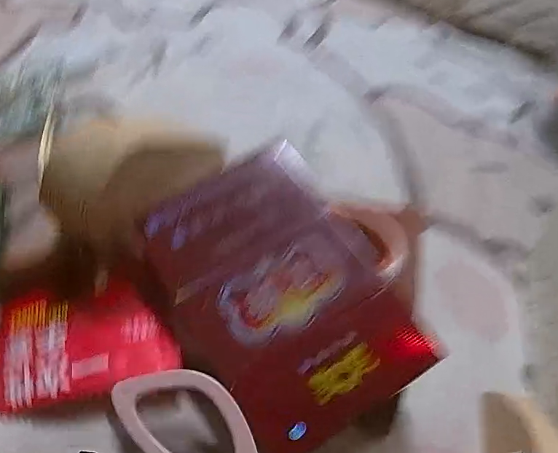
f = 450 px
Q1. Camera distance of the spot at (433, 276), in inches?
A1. 7.9

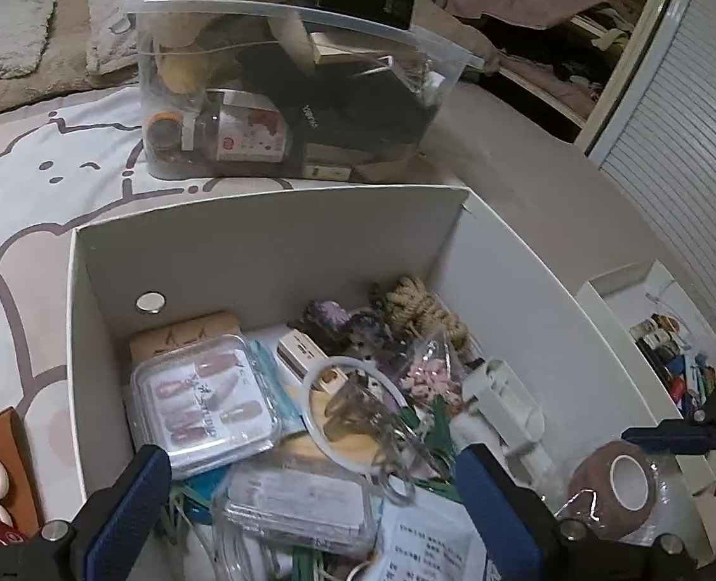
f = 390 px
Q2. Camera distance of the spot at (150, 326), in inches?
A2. 8.8

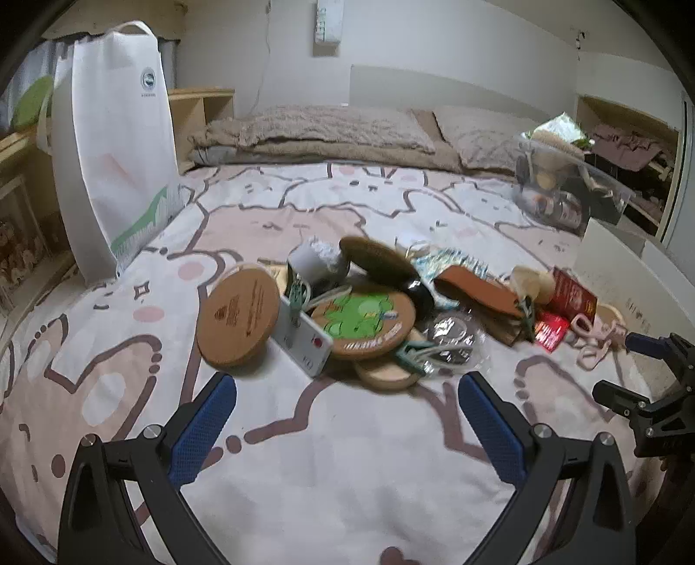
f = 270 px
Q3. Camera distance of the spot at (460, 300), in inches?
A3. 10.4

